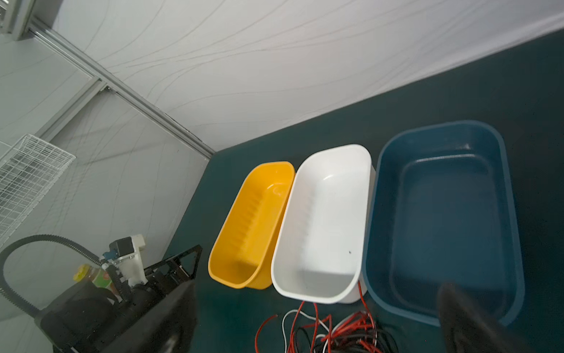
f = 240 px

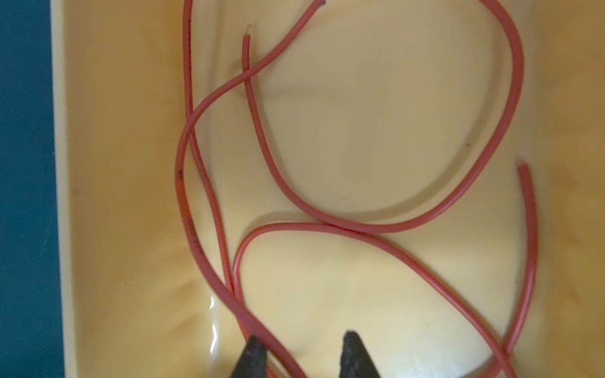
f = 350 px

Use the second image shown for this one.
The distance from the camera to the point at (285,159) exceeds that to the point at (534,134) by 4 centimeters.
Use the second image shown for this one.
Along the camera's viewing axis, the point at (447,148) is 13 centimeters out.
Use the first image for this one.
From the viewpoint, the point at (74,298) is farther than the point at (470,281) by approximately 16 centimeters.
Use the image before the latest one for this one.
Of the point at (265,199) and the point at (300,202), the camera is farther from the point at (265,199).
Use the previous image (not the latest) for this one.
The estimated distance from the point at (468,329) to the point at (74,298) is 53 centimeters.
